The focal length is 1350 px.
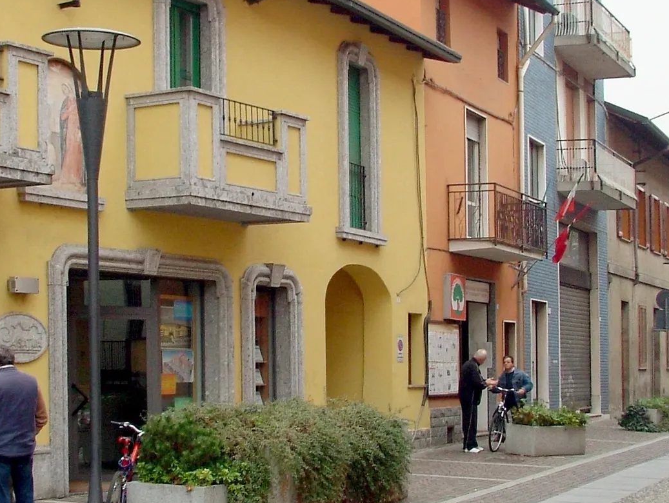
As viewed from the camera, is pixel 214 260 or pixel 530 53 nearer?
pixel 214 260

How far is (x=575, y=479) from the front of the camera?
1694cm

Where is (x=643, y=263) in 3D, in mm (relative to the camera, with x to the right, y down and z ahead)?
(8841, 340, 38542)

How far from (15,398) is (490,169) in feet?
52.9

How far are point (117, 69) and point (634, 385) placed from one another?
935 inches

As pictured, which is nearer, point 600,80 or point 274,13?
point 274,13

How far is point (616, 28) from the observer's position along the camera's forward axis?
31.5 m

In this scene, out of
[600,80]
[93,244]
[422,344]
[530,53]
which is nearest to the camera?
[93,244]

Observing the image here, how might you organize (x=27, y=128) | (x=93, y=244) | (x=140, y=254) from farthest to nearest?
1. (x=140, y=254)
2. (x=27, y=128)
3. (x=93, y=244)

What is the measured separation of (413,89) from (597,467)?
710 centimetres

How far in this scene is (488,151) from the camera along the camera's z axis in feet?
82.9

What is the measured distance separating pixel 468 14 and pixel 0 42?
1302cm

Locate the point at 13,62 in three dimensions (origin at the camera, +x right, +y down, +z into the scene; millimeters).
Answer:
(-3062, -1805, 12875)

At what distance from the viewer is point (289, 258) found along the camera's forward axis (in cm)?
1850

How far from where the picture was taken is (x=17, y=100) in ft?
42.2

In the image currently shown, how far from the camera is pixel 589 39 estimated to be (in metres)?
29.3

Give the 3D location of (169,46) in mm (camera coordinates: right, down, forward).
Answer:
(-2004, -2496, 16446)

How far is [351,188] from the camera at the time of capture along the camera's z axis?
67.5 feet

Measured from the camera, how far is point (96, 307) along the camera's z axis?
10.3 meters

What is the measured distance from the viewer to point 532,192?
27.7m

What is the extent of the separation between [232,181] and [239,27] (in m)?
2.76

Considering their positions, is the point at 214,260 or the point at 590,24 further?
the point at 590,24

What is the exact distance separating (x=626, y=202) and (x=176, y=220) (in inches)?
693
